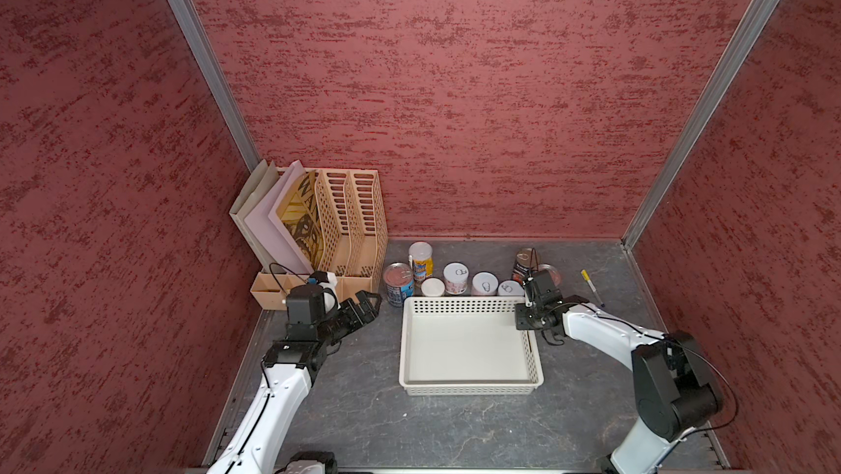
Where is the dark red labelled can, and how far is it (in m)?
(526, 258), 1.048 m
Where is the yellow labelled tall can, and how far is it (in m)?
(420, 252), 1.011 m
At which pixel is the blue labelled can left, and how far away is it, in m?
(397, 278), 0.990 m
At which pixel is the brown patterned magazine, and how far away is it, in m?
(298, 213), 0.990 m
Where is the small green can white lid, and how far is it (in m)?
(508, 288), 1.030 m
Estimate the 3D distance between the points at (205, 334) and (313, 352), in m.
0.43
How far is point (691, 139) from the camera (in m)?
0.95
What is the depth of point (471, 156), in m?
1.01
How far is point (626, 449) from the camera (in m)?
0.62
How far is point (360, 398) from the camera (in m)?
0.89
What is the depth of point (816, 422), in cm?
64.2
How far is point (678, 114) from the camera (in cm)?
93.0
